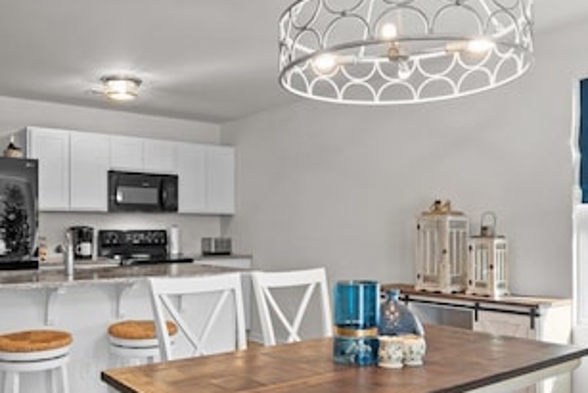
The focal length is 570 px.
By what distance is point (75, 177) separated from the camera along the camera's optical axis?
5.31 meters

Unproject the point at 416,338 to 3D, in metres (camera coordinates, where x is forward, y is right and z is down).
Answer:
(1.89, 0.40, 0.47)

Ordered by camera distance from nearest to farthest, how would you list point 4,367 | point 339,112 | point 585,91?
point 4,367, point 585,91, point 339,112

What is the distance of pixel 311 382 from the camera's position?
1.64 meters

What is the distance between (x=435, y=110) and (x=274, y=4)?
1.70m

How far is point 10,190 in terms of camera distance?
459 centimetres

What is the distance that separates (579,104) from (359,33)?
56.5 inches

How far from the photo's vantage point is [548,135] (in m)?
3.79

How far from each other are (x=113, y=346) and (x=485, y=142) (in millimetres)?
2839

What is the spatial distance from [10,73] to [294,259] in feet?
10.2

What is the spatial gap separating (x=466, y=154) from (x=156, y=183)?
125 inches

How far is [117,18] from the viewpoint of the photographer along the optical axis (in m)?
3.44

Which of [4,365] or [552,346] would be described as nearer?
[552,346]

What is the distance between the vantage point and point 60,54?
13.4ft

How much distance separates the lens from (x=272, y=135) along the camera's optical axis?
19.9 ft

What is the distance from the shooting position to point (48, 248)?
5407mm

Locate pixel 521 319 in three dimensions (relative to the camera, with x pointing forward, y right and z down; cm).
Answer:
(350, 136, 75)

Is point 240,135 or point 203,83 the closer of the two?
point 203,83

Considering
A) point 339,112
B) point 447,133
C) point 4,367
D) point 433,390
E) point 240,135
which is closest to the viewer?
point 433,390

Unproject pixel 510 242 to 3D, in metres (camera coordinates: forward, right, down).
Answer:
(3.95, 1.44, 0.32)

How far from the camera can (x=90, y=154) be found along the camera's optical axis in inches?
214

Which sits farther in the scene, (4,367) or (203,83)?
(203,83)

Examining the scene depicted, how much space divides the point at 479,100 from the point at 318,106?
1725 mm
